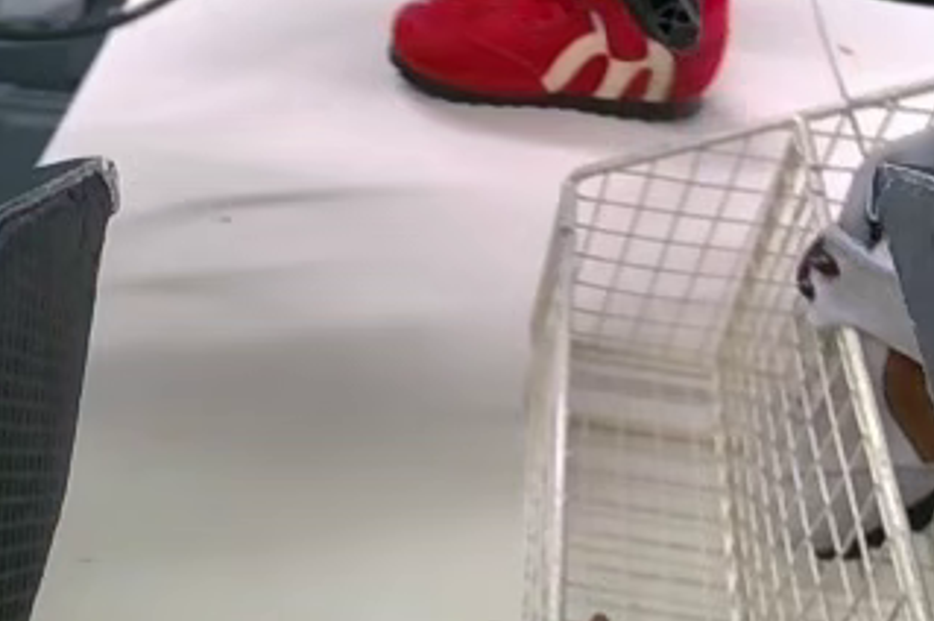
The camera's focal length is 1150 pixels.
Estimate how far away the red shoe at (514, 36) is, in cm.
55.4
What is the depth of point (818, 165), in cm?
34.2
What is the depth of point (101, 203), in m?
0.099
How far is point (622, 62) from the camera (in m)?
0.538
